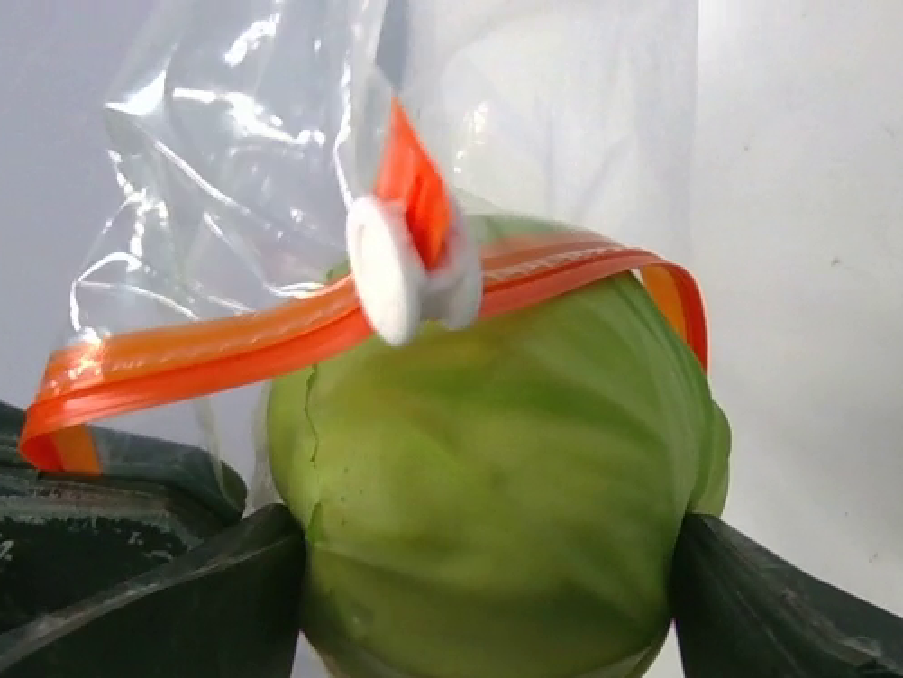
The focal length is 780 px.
Q: Fingertips to the white slider located at <401, 267>: how far (cm)? Answer in JSON.
A: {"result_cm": 6.9}
Q: Are the gripper and the orange-red zipper located at <211, 343> aligned to within 4 cm? Answer in JSON.
A: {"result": false}
Q: Is the gap between the fingertips and the green round food located at <500, 487> smaller than 2.1 cm? Answer in JSON.
A: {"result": false}
